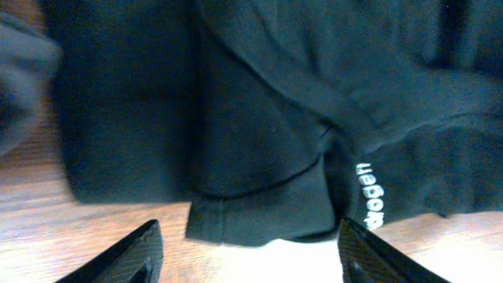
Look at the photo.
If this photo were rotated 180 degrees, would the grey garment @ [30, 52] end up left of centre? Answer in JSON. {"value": "no"}
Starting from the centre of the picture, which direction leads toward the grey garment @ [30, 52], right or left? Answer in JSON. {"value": "left"}
